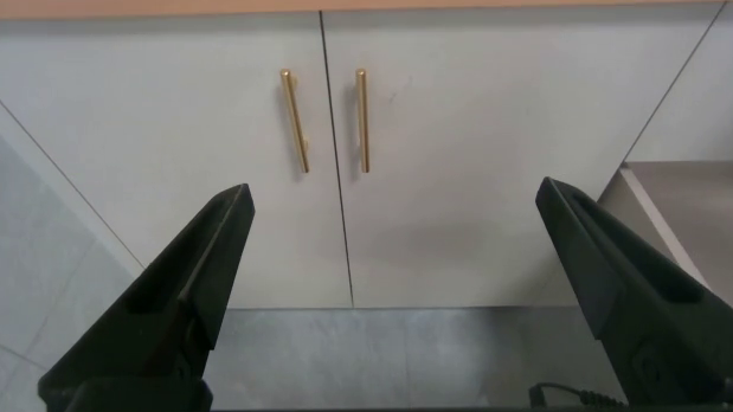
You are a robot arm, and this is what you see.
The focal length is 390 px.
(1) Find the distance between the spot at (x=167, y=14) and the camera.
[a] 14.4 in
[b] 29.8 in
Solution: a
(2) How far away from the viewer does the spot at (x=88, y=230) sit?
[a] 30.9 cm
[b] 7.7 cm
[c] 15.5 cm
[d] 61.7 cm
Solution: d
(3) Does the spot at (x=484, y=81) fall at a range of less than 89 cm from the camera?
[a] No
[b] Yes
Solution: b
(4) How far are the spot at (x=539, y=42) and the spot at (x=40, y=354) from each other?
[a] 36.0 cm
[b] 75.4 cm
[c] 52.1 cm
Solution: b
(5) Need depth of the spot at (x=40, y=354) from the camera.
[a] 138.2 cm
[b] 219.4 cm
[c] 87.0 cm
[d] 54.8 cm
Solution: d
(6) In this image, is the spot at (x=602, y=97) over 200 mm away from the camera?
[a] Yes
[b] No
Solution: a
